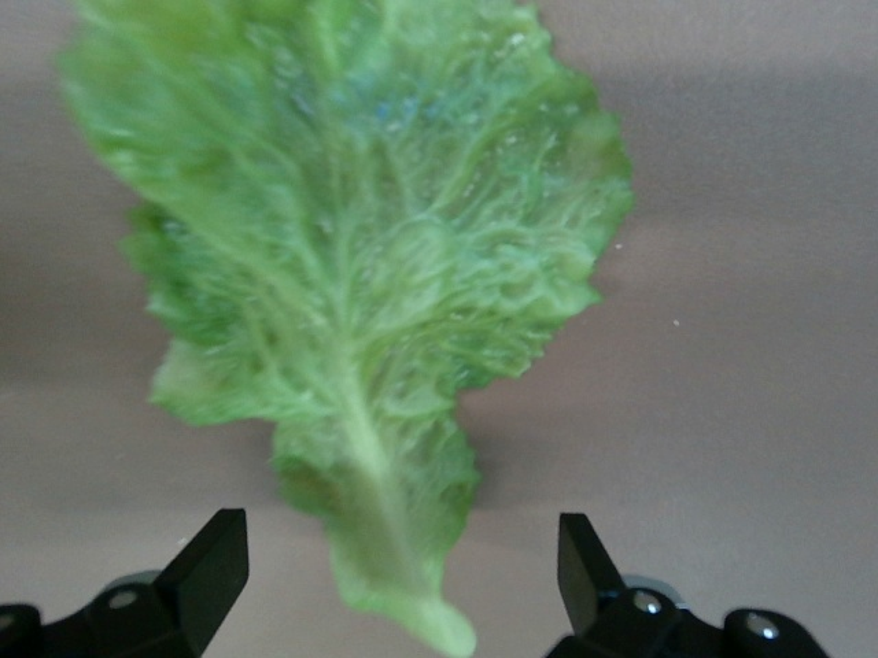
The sideways and vertical offset from the gripper's axis to the lettuce at <386, 192> is 0 inches left and 4 inches up.
